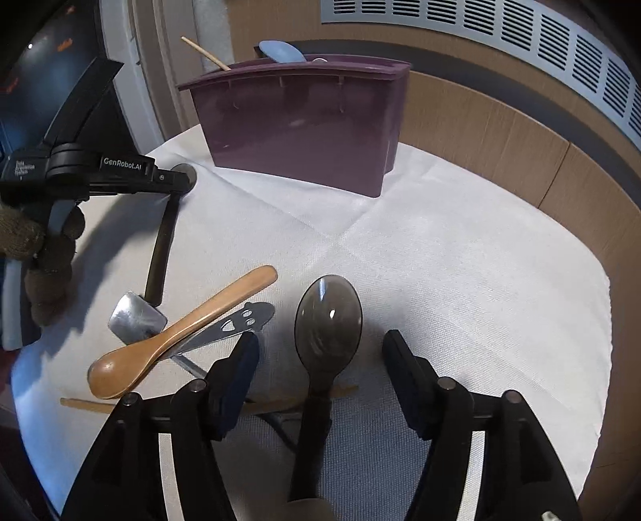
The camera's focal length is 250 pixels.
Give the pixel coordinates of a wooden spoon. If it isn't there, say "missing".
(180, 333)

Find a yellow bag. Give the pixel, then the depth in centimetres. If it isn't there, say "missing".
missing

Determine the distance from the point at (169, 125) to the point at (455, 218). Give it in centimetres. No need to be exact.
50 centimetres.

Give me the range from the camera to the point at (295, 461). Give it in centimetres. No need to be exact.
9 centimetres.

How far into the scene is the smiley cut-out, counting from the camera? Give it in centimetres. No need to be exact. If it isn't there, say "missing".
13 centimetres.

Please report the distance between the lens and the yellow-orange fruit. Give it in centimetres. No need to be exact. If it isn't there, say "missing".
missing

